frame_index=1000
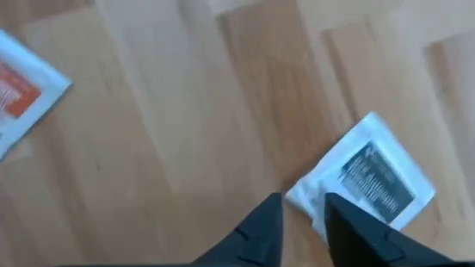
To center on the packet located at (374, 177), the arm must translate right.
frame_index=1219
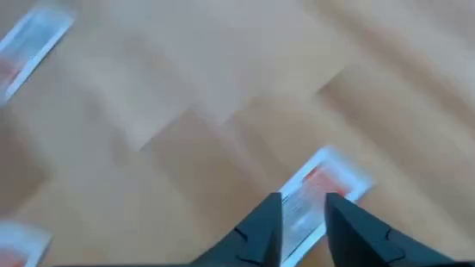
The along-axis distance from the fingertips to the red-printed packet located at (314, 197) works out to 3 cm.
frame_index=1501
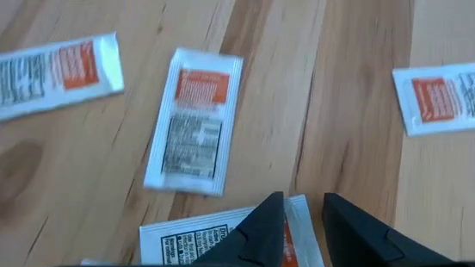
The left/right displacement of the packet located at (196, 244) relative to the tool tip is 4 cm left.
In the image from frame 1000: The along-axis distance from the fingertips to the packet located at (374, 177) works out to 3 cm.
